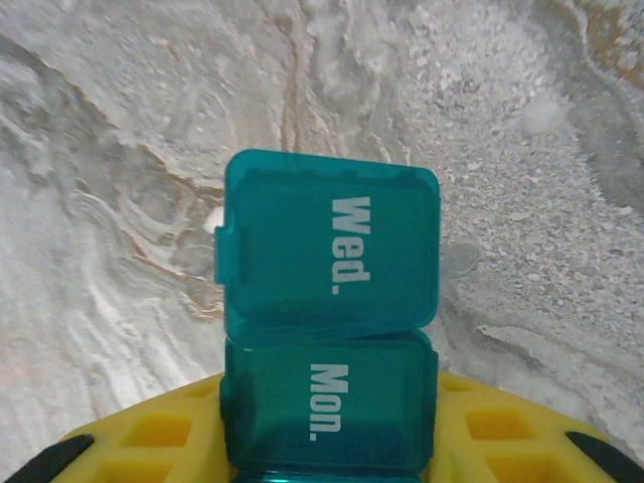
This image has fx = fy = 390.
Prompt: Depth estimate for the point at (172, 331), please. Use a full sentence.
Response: Measured from the camera, the point at (172, 331) is 17.5 centimeters away.

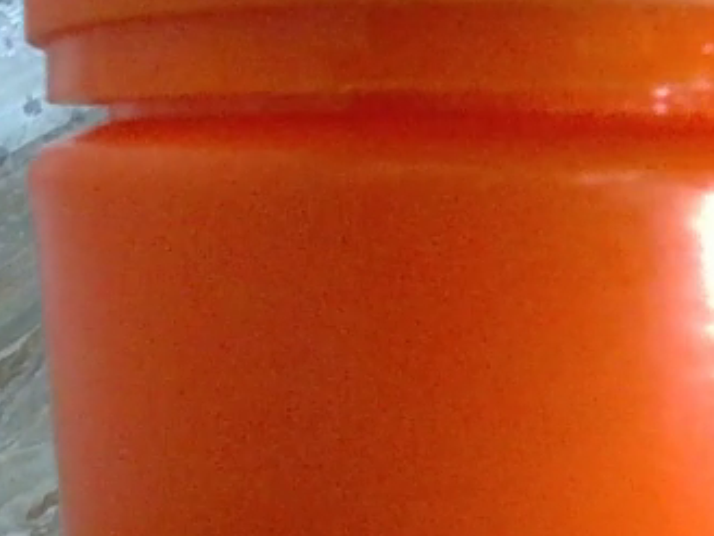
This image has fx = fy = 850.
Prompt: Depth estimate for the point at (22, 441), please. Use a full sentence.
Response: Measured from the camera, the point at (22, 441) is 36.5 centimeters away.

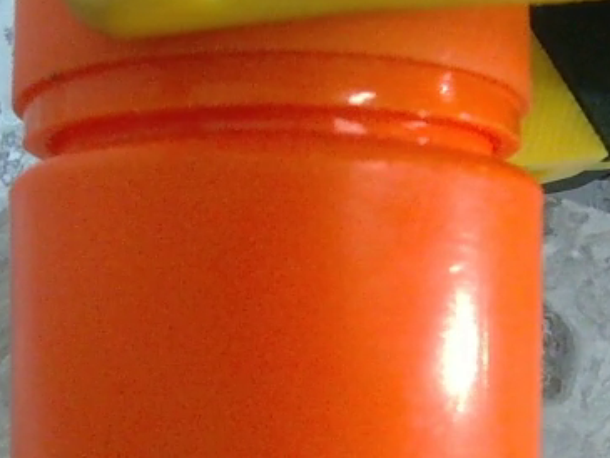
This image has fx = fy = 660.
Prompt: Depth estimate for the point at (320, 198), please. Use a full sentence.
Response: Measured from the camera, the point at (320, 198) is 4.8 centimeters away.

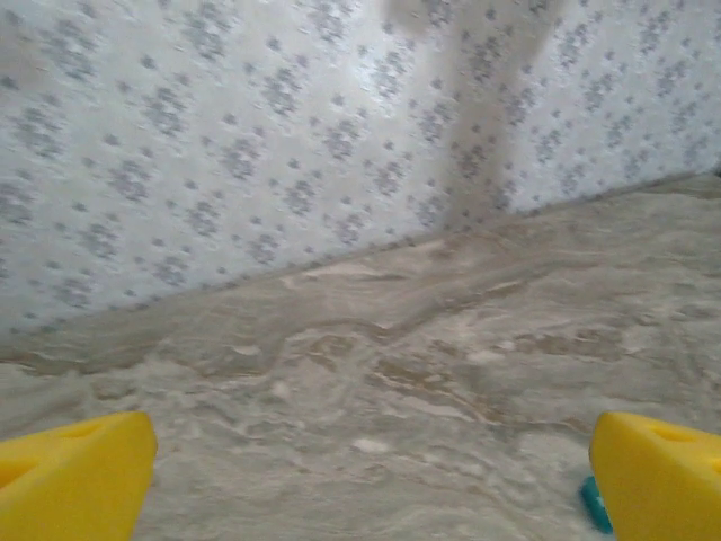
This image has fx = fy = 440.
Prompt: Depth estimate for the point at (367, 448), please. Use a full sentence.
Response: Measured from the camera, the point at (367, 448) is 41.0 centimeters away.

